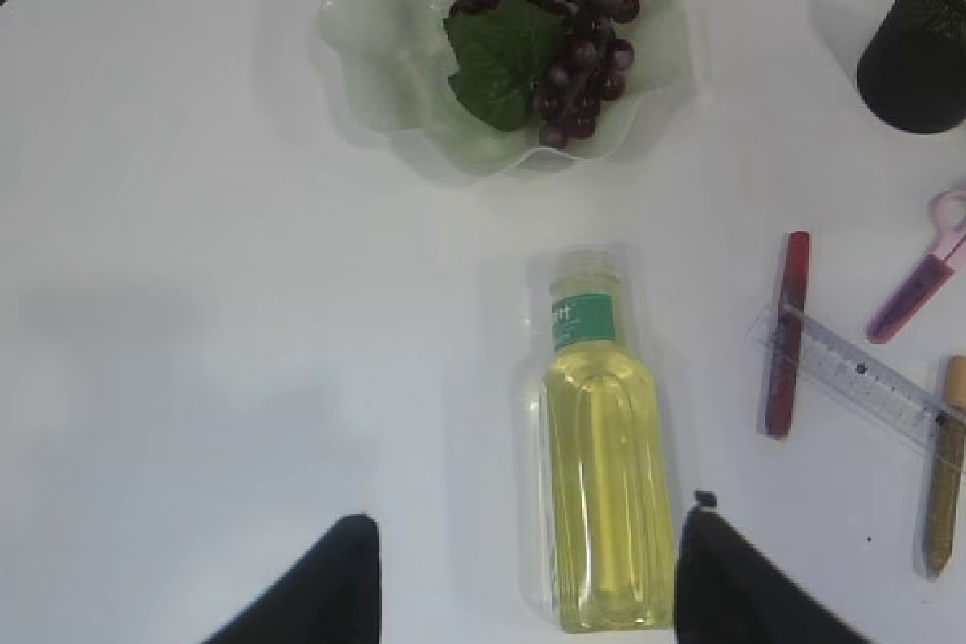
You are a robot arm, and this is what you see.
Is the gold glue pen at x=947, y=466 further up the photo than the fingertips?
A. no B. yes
B

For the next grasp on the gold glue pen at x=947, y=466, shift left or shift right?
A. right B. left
A

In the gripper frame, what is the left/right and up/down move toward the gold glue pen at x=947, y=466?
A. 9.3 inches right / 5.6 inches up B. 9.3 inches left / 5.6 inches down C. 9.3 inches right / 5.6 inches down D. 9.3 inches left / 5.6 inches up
C

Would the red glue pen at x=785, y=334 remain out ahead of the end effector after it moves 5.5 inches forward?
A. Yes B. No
A

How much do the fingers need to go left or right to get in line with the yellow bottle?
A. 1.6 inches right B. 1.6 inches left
A

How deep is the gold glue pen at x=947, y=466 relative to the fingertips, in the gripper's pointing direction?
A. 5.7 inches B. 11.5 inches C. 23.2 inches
B

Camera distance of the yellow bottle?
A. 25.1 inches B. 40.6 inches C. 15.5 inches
C

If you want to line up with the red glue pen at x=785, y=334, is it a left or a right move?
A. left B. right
B

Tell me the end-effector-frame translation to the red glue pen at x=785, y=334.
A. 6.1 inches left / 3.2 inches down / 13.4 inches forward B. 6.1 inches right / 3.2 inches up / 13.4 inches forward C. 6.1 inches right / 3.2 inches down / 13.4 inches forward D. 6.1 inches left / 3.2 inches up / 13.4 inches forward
C

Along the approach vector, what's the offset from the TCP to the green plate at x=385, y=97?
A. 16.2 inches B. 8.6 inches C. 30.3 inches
A

